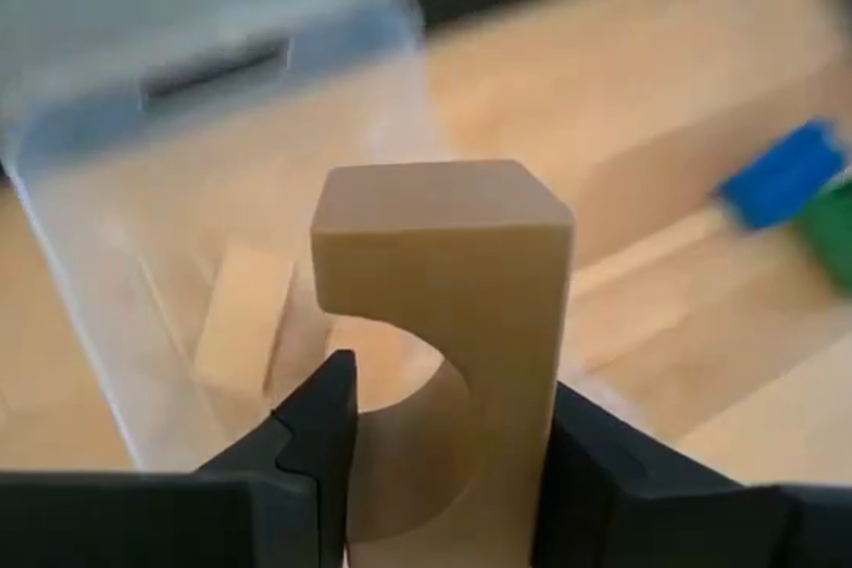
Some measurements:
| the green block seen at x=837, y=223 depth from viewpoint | 27.1 cm |
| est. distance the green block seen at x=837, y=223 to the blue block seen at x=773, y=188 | 3.9 cm |
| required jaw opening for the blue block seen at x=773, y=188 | 3.4 cm |
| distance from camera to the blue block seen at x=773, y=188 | 26.9 cm |
